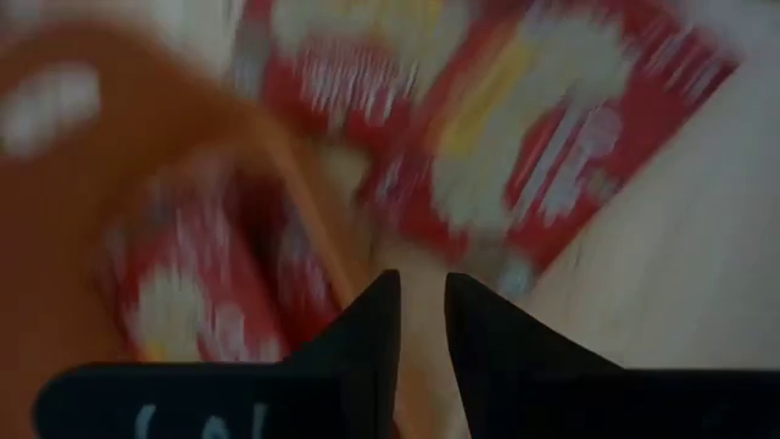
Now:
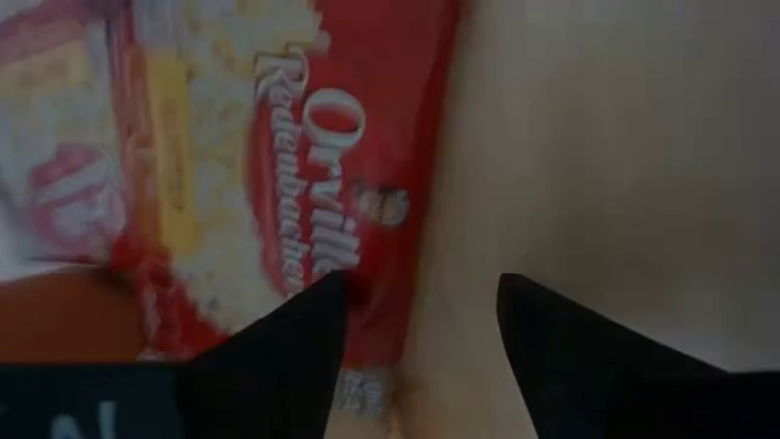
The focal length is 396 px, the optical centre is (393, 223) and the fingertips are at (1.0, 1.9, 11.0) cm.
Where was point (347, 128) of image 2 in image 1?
[610, 131]
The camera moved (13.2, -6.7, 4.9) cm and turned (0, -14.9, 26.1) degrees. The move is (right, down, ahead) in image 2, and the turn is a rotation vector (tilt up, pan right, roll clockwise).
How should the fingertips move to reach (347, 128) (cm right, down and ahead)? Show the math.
Match in image 1: (610, 131)
Lens distortion: small
Without the rotation = (610, 131) rotated by (0, 14.9, -26.1) degrees = (685, -14)
Disparity in x = 685 − 347 = 338 px
Pixels from centre = 685 − 393 = 292 px
Depth = (focal length × move right − pixels from centre × move ahead) ÷ disparity = (396 × 13.2 − 292 × 4.9) ÷ 338 = (5227.2 − 1430.8) ÷ 338 = 3796.4 ÷ 338 = 11.2 cm
Right of the camera = (x − centre x) × depth ÷ focal length = (347 − 393) × 11.2 ÷ 396 = -1.3 cm
Down from the camera = (y − centre y) × depth ÷ focal length = (128 − 223) × 11.2 ÷ 396 = -2.7 cm
From the fingertips = (right, down, depth) − fingertips = (-1.3, -2.7, 11.2) − (1.0, 1.9, 11.0) = (-2.3, -4.6, 0.2) cm
Between the fingers? no
